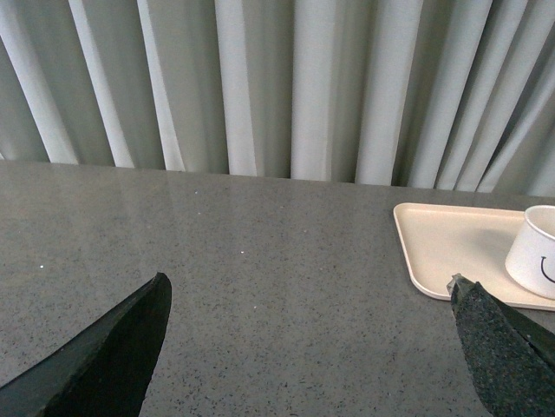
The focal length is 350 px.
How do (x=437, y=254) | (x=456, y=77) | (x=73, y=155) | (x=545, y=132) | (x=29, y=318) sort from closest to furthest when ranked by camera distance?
(x=29, y=318) → (x=437, y=254) → (x=456, y=77) → (x=545, y=132) → (x=73, y=155)

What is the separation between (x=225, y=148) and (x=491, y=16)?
1.657 feet

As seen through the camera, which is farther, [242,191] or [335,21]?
[242,191]

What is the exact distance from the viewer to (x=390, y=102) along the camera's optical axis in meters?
0.592

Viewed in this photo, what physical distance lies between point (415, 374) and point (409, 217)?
31.0cm

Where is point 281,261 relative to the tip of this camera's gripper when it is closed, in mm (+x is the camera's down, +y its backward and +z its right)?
(46, -383, -3)

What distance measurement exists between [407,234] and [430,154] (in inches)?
7.73

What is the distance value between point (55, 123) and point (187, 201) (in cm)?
34.2

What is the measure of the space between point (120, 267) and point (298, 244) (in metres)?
0.254

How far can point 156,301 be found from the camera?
8.8 centimetres

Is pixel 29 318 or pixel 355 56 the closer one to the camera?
pixel 29 318

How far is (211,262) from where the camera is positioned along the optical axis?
481mm

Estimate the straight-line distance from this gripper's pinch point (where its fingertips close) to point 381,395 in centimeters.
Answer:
27.4

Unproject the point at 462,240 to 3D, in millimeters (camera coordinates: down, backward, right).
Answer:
(41, -530, 286)

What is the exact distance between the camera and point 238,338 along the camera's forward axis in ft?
1.214

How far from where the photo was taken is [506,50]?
0.520 meters

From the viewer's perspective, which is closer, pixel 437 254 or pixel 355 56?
pixel 437 254

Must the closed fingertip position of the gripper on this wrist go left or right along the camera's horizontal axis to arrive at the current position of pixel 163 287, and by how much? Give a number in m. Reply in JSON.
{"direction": "left", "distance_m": 0.040}

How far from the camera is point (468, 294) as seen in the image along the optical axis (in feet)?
0.296

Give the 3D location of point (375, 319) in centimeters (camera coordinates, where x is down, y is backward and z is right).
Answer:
(12.0, -39.4, 11.2)

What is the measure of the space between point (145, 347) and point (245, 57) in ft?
1.863

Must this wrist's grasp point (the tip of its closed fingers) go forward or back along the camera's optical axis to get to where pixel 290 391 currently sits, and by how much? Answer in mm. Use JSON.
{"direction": "forward", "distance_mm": 217}

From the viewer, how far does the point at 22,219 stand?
581 millimetres

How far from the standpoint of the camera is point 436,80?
58.2 cm

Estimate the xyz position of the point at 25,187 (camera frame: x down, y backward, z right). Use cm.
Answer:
(-5.3, -68.3, -50.1)

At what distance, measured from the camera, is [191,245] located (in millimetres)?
517

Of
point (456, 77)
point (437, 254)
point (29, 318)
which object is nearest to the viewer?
point (29, 318)
